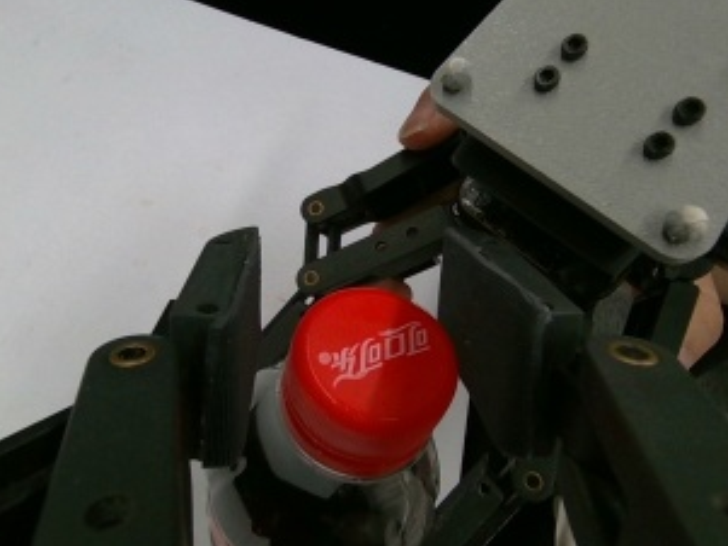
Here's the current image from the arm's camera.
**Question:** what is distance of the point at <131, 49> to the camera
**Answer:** 39.7 centimeters

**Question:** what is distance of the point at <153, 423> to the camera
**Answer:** 5.8 centimeters

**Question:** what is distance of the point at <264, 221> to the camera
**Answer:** 34.1 centimeters

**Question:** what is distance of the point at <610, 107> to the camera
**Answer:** 10.0 centimeters

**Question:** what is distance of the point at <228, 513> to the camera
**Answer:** 11.9 centimeters

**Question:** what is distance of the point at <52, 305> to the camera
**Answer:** 26.6 centimeters

